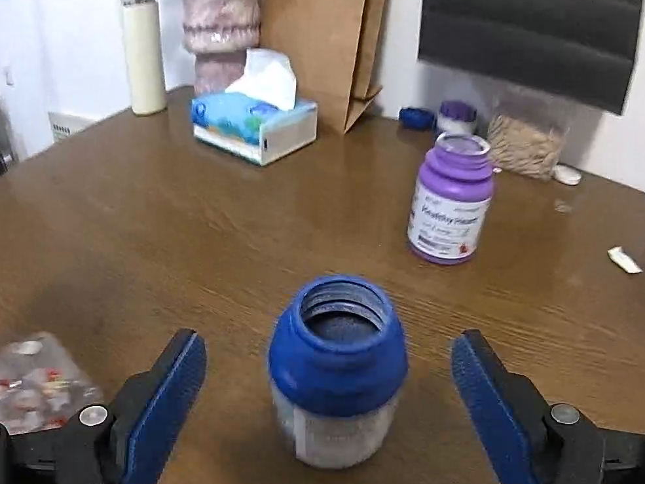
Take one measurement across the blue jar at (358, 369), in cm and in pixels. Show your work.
Physical size: about 5.8 cm
Edges: (269, 381), (409, 363)
Size in pixels = sqrt((409 - 269)^2 + (381 - 363)^2) = 141 px
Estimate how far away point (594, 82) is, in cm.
33.9
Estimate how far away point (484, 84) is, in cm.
52.8
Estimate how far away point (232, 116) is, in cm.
45.4
